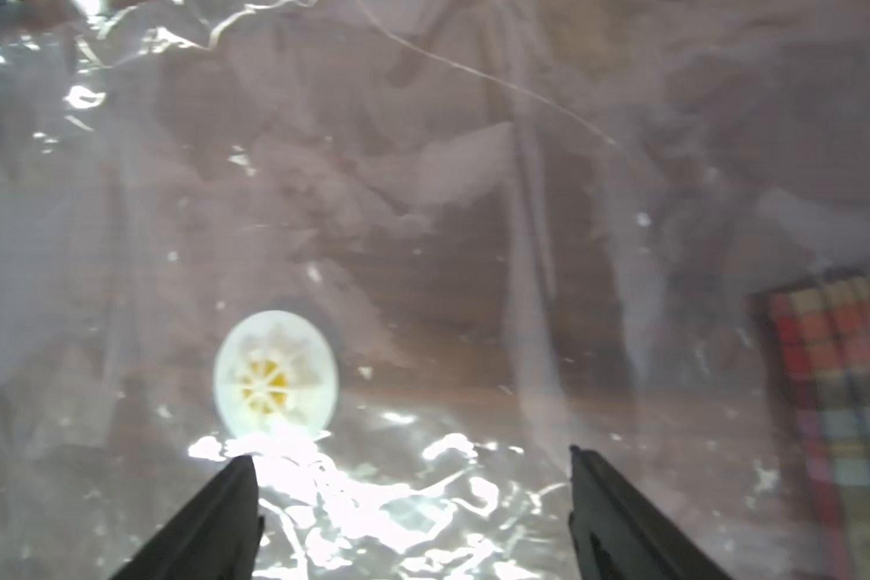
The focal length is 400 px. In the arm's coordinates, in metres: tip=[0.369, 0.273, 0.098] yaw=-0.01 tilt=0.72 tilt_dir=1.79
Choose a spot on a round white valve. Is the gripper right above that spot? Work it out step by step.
Round white valve: pixel (275, 361)
Going straight down, the gripper lands at: (427, 422)
Error right in the picture ≈ -0.068 m
Error up in the picture ≈ 0.022 m
Picture right, in the arm's axes = (cos(yaw), sin(yaw)) = (cos(-0.01), sin(-0.01)) = (1.000, -0.010)
Picture up, in the arm's axes = (-sin(yaw), cos(yaw)) = (0.010, 1.000)
Move = error right × picture right + error up × picture up = -0.068 × (1.000, -0.010) + 0.022 × (0.010, 1.000) = (-0.068, 0.023) m
Goal = tip + move = (0.369, 0.273) + (-0.068, 0.023) = (0.301, 0.296) m
Length of the move = √((-0.068)² + 0.023²) = 0.072 m
Lined up (within 0.02 m)? 0.072 ≥ 0.02, so no
